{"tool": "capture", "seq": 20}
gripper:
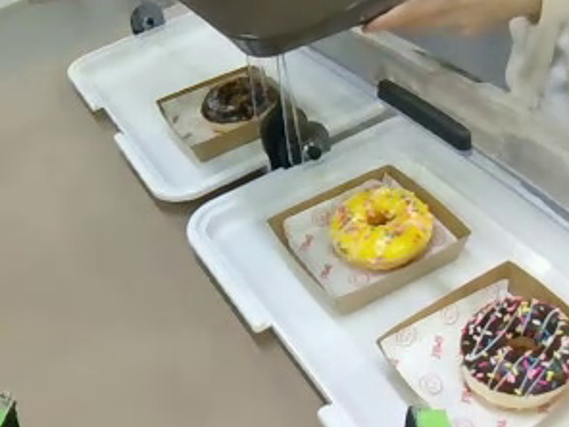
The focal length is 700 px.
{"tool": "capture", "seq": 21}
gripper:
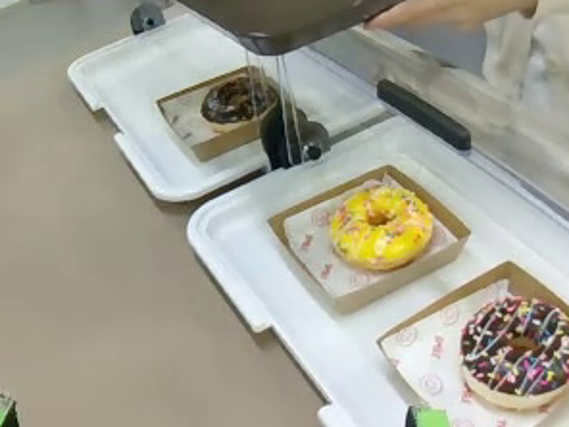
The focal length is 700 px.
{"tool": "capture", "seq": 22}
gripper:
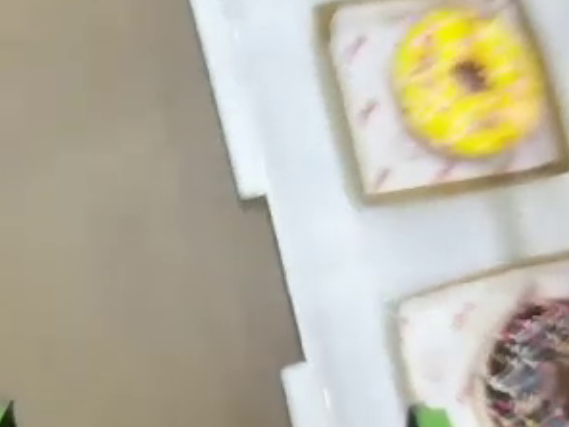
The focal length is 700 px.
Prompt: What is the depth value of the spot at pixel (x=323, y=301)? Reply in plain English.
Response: That's 15.9 in.

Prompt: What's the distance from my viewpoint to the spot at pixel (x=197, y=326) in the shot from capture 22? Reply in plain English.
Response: That's 15.9 in.

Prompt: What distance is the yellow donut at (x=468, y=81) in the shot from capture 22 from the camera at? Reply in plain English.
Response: 16.1 in or so.

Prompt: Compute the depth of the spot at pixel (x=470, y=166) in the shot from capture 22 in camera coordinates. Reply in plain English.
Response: It's 16.7 in away.

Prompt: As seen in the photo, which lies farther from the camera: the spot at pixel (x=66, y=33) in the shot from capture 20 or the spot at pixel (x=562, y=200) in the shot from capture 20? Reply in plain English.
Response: Looks like the spot at pixel (x=66, y=33) in the shot from capture 20.

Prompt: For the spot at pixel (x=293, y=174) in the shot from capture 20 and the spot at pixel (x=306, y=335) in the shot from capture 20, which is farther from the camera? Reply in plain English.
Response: The spot at pixel (x=293, y=174) in the shot from capture 20 is the farther one.

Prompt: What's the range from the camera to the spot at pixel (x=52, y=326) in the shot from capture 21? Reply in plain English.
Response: The depth is 25.2 in.

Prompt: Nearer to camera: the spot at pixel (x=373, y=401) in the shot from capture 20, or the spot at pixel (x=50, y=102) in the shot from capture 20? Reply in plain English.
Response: Going with the spot at pixel (x=373, y=401) in the shot from capture 20.

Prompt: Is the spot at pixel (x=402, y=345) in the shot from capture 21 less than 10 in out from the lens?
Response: no

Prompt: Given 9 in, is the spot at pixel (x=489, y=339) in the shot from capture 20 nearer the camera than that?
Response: no

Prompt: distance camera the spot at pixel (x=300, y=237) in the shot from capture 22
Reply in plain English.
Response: 16.2 in.

